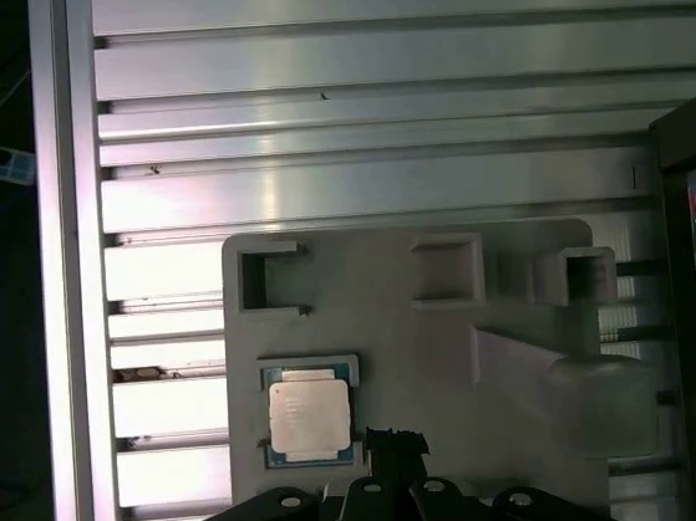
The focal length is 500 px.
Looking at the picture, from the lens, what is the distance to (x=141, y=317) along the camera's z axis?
0.292m

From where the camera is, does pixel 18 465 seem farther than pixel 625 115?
Yes

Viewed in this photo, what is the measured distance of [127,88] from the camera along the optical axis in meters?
0.298

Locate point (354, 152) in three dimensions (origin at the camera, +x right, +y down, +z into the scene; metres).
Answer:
(0.004, -0.065, 0.298)

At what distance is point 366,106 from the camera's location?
11.72 inches

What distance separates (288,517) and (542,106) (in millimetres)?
277

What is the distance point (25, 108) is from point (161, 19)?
105.9 cm

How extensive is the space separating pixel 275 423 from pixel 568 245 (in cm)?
19.6

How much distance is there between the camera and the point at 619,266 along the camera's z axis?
0.959ft

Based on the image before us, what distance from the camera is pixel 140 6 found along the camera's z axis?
30.0cm

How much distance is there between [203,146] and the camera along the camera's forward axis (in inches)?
11.69

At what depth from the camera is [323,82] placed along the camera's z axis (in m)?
0.299

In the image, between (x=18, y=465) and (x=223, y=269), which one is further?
(x=18, y=465)

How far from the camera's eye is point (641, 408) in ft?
0.472

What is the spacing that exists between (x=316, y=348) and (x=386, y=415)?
5.6 centimetres

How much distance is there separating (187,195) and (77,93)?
0.298 ft

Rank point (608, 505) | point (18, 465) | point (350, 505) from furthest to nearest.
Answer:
point (18, 465)
point (608, 505)
point (350, 505)

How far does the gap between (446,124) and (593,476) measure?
22.6cm

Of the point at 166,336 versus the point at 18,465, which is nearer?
the point at 166,336

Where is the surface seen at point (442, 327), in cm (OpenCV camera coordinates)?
(5.5, 3.9, 28.4)

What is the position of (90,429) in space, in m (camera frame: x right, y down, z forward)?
(-0.149, 0.098, 0.287)

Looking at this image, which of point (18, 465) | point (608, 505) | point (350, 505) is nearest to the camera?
point (350, 505)

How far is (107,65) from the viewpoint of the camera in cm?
29.9
